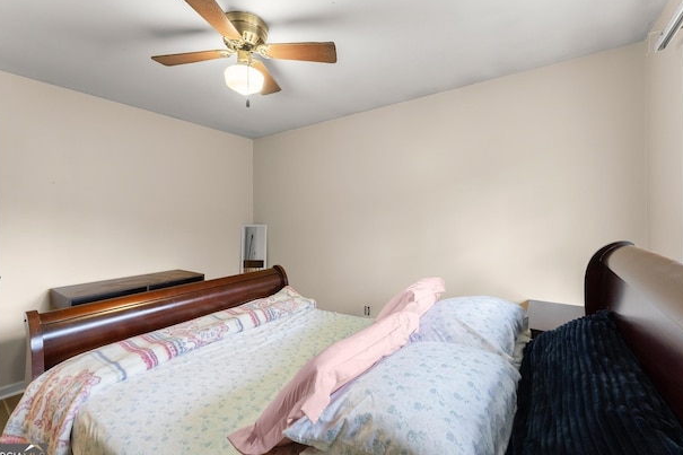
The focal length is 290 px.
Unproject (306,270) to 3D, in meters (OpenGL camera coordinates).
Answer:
(-0.43, -0.53, -3.60)

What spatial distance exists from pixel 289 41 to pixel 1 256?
2763 millimetres

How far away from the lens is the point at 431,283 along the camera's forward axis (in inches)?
74.5

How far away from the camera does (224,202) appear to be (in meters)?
3.81

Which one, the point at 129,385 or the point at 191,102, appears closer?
the point at 129,385

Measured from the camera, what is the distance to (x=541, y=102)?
87.9 inches

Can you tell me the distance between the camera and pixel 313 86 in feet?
8.20

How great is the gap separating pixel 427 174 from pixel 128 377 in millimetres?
2563

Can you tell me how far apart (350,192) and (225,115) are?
64.0 inches

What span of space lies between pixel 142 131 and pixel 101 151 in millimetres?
453

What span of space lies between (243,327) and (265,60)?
6.22 ft

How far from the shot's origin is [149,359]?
1429mm

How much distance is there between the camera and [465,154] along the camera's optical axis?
254 centimetres

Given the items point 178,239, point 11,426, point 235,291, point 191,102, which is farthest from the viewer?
point 178,239

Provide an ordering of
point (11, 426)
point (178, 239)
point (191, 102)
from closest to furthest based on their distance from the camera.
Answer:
point (11, 426) → point (191, 102) → point (178, 239)

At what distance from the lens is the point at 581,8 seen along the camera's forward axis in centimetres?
163

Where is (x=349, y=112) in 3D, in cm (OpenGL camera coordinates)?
(8, 123, -312)

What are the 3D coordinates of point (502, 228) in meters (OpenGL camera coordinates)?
(1.30, -0.01, -2.38)

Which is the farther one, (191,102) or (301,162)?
(301,162)

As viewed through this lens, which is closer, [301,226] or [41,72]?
[41,72]

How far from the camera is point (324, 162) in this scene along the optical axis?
3405mm

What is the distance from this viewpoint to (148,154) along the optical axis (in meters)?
3.07

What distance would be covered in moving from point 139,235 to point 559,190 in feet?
12.6
